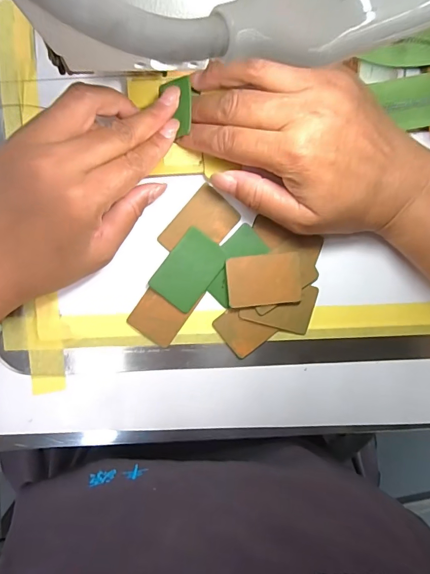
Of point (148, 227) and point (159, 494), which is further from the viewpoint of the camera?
point (148, 227)

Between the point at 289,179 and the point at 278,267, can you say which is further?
the point at 278,267

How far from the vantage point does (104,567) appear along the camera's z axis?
18.0 centimetres

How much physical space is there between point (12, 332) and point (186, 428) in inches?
5.68

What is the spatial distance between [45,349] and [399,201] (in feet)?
0.827

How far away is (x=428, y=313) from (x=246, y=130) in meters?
0.190

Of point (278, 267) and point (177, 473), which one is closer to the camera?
point (177, 473)

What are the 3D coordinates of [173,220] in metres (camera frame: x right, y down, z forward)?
(-0.030, -0.045, 0.274)

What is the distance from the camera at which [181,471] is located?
248 mm

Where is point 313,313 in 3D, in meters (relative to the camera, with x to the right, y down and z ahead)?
(0.071, 0.021, 0.290)

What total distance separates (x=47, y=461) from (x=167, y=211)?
0.979 ft

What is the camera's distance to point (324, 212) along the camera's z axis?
247mm

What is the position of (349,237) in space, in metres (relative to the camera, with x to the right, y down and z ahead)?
(0.094, -0.033, 0.288)

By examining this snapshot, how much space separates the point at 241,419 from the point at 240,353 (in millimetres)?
53

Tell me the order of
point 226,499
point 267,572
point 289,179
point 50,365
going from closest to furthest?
1. point 267,572
2. point 226,499
3. point 289,179
4. point 50,365

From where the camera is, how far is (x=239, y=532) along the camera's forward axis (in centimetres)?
19.4

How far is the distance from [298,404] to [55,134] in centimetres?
23.6

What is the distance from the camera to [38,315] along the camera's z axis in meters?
0.266

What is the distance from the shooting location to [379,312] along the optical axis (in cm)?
29.2

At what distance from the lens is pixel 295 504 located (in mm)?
213

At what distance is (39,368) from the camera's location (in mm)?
268

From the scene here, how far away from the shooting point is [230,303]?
27.5 cm

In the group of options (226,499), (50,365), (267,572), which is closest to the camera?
(267,572)
